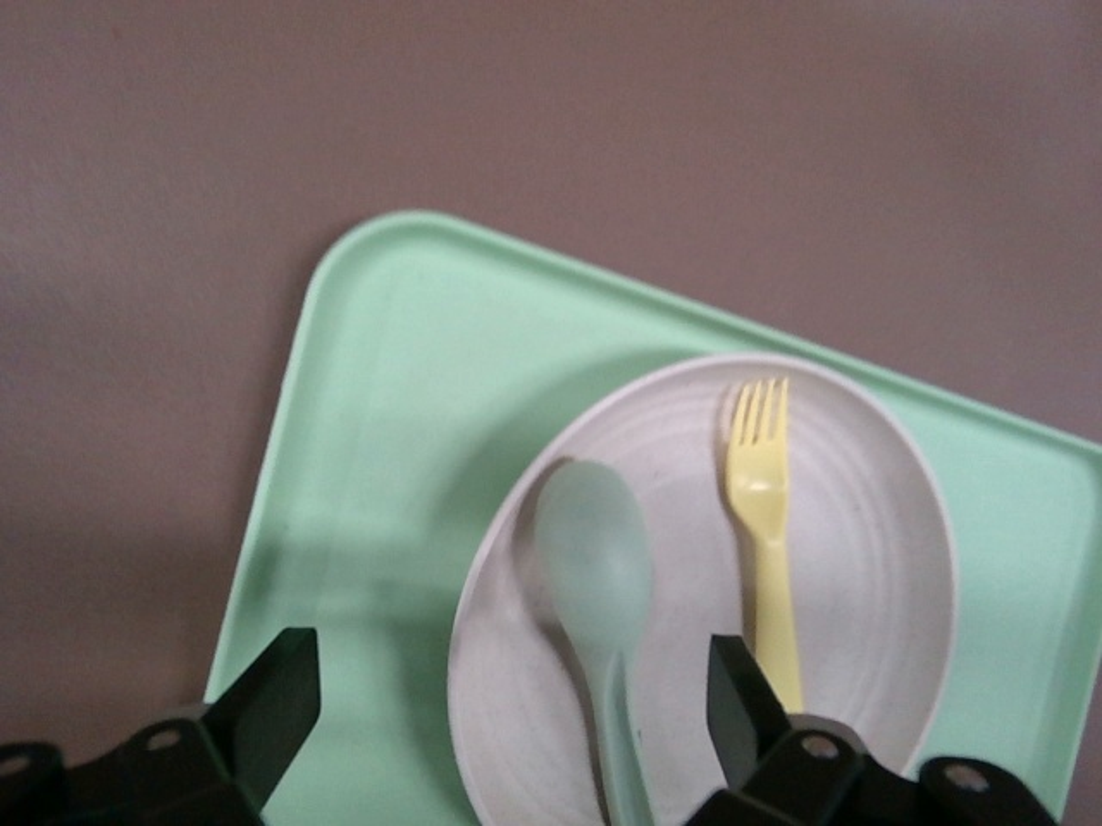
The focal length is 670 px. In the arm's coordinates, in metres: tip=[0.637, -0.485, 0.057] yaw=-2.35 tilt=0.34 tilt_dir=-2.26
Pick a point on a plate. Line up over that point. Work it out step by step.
Plate: pixel (870, 546)
Going straight down, the gripper lands at: (478, 620)
Gap right in the picture ≈ 0.145 m
Gap up in the picture ≈ 0.010 m
Picture right, in the arm's axes = (cos(yaw), sin(yaw)) = (cos(-2.35), sin(-2.35)) = (-0.703, -0.711)
Picture up, in the arm's axes = (-sin(yaw), cos(yaw)) = (0.711, -0.703)
Move = gap right × picture right + gap up × picture up = 0.145 × (-0.703, -0.711) + 0.010 × (0.711, -0.703) = (-0.095, -0.110) m
New position = tip + move = (0.637, -0.485) + (-0.095, -0.110) = (0.542, -0.595) m
Distance to move = √((-0.095)² + (-0.110)²) = 0.145 m
Lined up before moving (within 0.02 m)? 0.145 ≥ 0.02, so no
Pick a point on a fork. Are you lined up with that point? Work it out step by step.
Fork: pixel (755, 472)
Going straight down, the gripper lands at: (478, 620)
Gap right in the picture ≈ 0.097 m
Gap up in the picture ≈ 0.040 m
Picture right, in the arm's axes = (cos(yaw), sin(yaw)) = (cos(-2.35), sin(-2.35)) = (-0.703, -0.711)
Picture up, in the arm's axes = (-sin(yaw), cos(yaw)) = (0.711, -0.703)
Move = gap right × picture right + gap up × picture up = 0.097 × (-0.703, -0.711) + 0.040 × (0.711, -0.703) = (-0.040, -0.097) m
New position = tip + move = (0.637, -0.485) + (-0.040, -0.097) = (0.597, -0.582) m
Distance to move = √((-0.040)² + (-0.097)²) = 0.105 m
Lined up (within 0.02 m)? 0.105 ≥ 0.02, so no
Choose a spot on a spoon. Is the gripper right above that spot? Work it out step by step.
Spoon: pixel (591, 532)
Going straight down, the gripper lands at: (478, 620)
Gap right in the picture ≈ 0.029 m
Gap up in the picture ≈ 0.029 m
Picture right, in the arm's axes = (cos(yaw), sin(yaw)) = (cos(-2.35), sin(-2.35)) = (-0.703, -0.711)
Picture up, in the arm's axes = (-sin(yaw), cos(yaw)) = (0.711, -0.703)
Move = gap right × picture right + gap up × picture up = 0.029 × (-0.703, -0.711) + 0.029 × (0.711, -0.703) = (0.000, -0.041) m
New position = tip + move = (0.637, -0.485) + (0.000, -0.041) = (0.637, -0.526) m
Distance to move = √(0.000² + (-0.041)²) = 0.041 m
Lined up (within 0.02 m)? 0.041 ≥ 0.02, so no
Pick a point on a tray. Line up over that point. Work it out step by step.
Tray: pixel (453, 339)
Going straight down, the gripper lands at: (478, 620)
Gap right in the picture ≈ -0.004 m
Gap up in the picture ≈ 0.085 m
Picture right, in the arm's axes = (cos(yaw), sin(yaw)) = (cos(-2.35), sin(-2.35)) = (-0.703, -0.711)
Picture up, in the arm's axes = (-sin(yaw), cos(yaw)) = (0.711, -0.703)
Move = gap right × picture right + gap up × picture up = -0.004 × (-0.703, -0.711) + 0.085 × (0.711, -0.703) = (0.063, -0.057) m
New position = tip + move = (0.637, -0.485) + (0.063, -0.057) = (0.700, -0.542) m
Distance to move = √(0.063² + (-0.057)²) = 0.085 m
Lined up before moving (within 0.02 m)? 0.085 ≥ 0.02, so no
